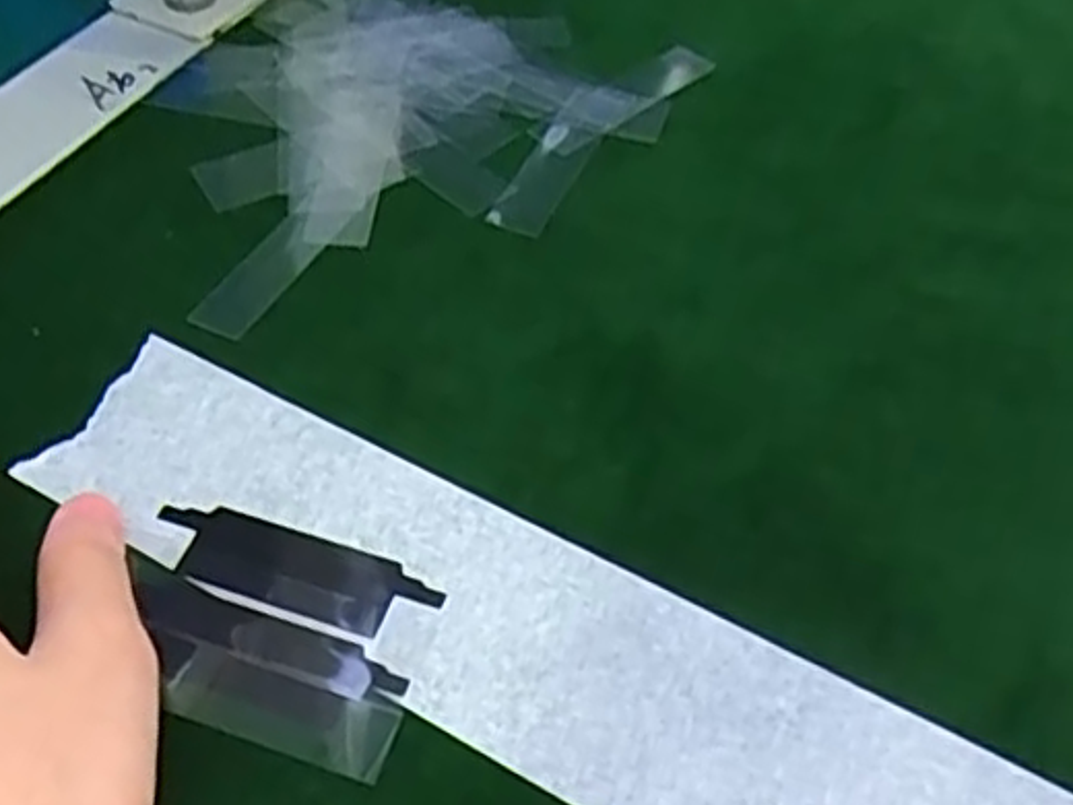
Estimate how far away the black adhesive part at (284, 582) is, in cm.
24.4
